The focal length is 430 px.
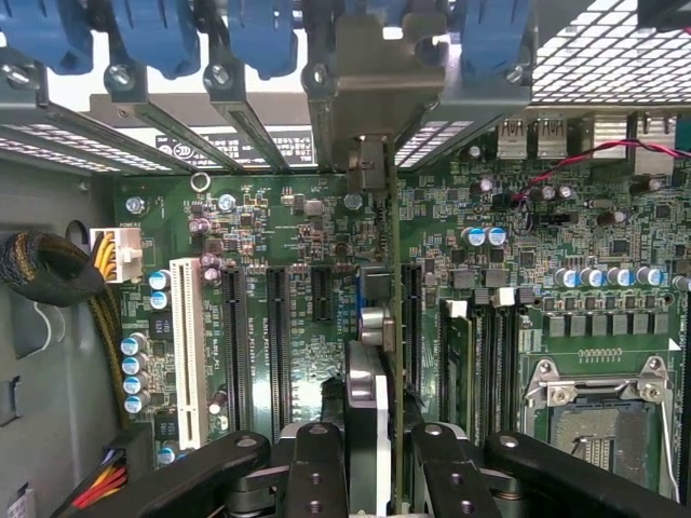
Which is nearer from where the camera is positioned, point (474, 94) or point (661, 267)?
point (474, 94)

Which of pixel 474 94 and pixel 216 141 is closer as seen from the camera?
pixel 474 94

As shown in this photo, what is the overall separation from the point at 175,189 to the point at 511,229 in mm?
158

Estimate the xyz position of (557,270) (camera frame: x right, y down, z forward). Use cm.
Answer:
(10.2, 0.3, 20.3)

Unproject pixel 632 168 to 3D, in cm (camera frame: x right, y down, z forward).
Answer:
(11.9, -3.9, 17.4)

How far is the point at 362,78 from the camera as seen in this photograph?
0.087m

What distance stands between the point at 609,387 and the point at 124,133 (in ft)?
0.765

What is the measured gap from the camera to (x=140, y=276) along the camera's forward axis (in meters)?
0.195

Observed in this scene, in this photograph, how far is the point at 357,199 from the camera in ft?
0.646

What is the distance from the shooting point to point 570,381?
8.13 inches

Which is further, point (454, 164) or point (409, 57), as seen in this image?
point (454, 164)

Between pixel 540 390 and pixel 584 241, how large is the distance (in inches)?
2.97

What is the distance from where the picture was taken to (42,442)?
15.5 centimetres

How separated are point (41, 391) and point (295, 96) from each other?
0.145 meters

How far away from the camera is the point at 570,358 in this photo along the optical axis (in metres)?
0.207

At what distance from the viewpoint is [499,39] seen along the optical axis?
0.251 ft

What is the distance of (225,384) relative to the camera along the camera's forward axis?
201 mm
